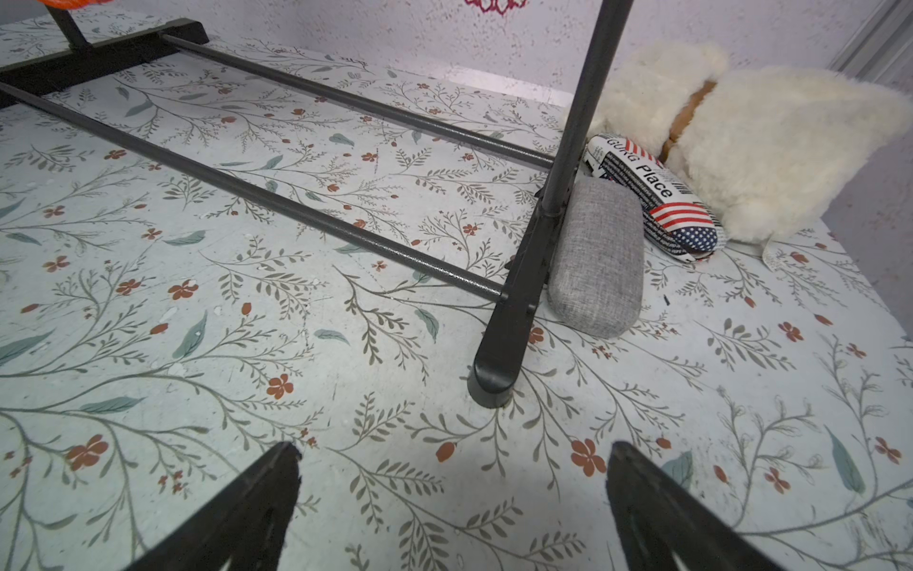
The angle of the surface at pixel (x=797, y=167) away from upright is 31°.
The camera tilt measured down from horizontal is 50°.
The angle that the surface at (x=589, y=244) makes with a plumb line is 82°.
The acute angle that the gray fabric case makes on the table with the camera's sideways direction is 68°.
